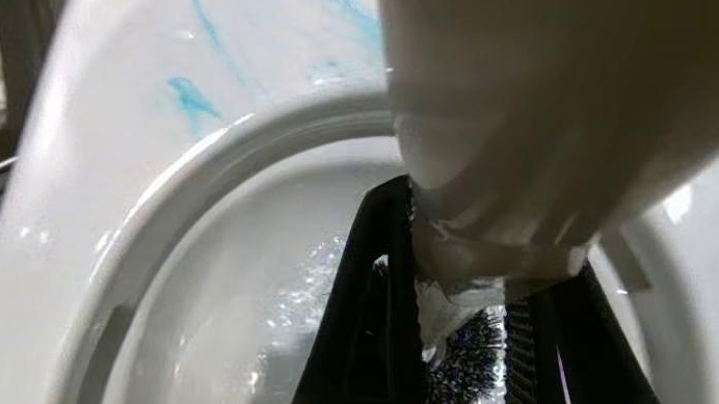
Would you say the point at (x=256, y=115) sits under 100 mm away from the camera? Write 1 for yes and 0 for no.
0

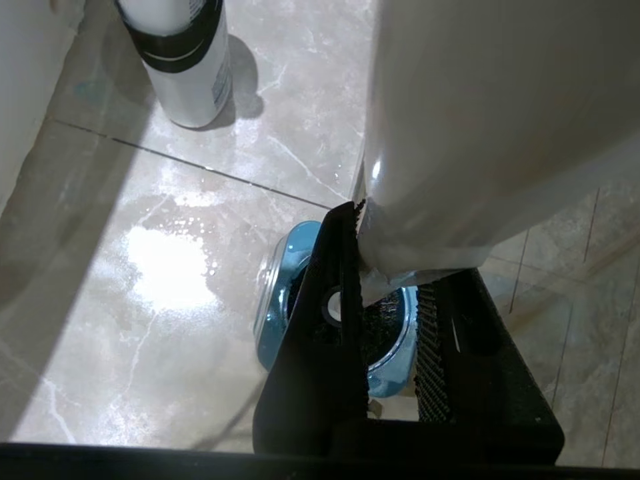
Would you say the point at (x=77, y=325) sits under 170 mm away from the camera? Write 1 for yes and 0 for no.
0

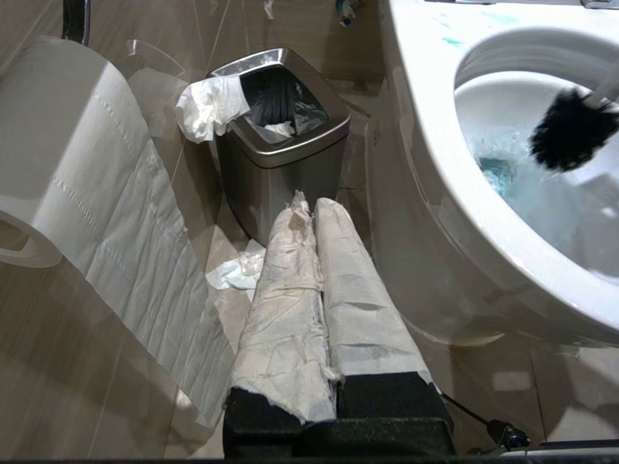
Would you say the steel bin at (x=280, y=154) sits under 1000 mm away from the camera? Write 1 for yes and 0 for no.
1

